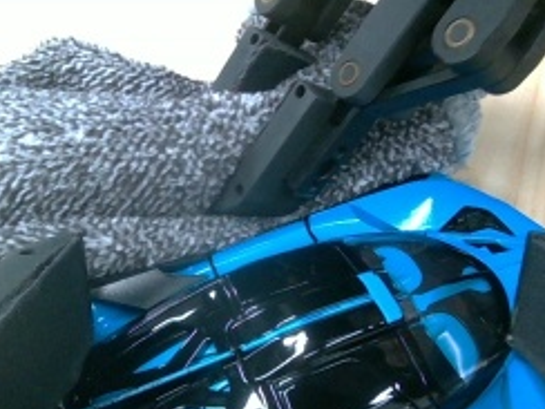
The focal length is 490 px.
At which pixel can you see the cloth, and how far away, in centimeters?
[72,170], 10.1 centimeters

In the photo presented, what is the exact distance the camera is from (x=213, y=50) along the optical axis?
0.206 metres

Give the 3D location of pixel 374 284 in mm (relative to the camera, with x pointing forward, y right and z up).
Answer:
(98, 20, -16)

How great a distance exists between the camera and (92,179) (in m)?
0.103

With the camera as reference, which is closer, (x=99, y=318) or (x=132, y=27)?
(x=99, y=318)

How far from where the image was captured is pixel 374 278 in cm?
10.0

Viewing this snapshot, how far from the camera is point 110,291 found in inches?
3.66

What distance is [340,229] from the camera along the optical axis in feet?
0.376

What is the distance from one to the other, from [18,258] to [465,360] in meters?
0.081

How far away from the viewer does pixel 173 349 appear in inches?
3.44

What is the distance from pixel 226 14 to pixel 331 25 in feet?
0.362

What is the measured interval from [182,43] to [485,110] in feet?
0.411

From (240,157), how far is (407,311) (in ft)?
0.166

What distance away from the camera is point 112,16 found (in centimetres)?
22.2

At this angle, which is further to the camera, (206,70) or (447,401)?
(206,70)

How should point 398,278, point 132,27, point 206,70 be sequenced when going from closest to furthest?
point 398,278 → point 206,70 → point 132,27

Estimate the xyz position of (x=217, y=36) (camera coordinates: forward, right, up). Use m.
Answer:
(0.213, -0.024, 0.072)

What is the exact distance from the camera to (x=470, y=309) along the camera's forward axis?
0.324ft
